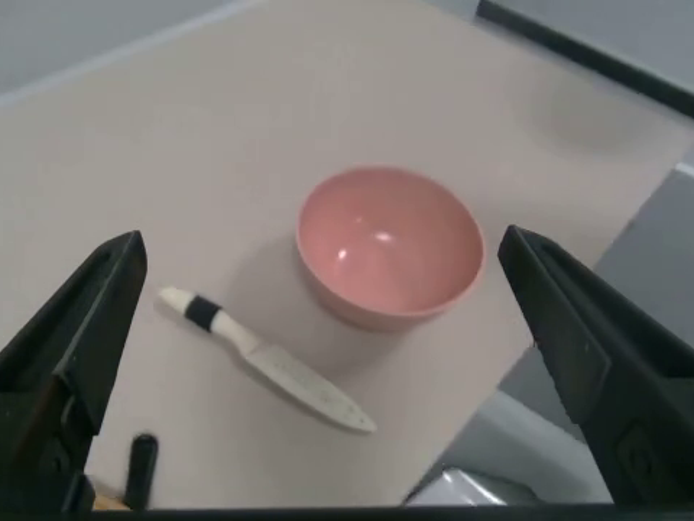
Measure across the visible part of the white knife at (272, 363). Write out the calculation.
Actual span ≈ 20.2 cm
Endpoints: (166, 287), (369, 432)
Span in the image = √((369 − 166)² + (432 − 287)²) = 249 px
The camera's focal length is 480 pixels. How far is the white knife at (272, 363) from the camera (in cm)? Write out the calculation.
Depth = focal length × actual span ÷ span in the image = 480 × 20.2 ÷ 249 = 38.9 cm
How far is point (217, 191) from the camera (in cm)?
49.8
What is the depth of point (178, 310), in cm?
40.2
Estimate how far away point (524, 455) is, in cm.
107.2
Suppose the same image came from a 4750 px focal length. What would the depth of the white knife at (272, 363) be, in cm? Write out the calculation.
Depth = focal length × actual span ÷ span in the image = 4750 × 20.2 ÷ 249 = 385.3 cm
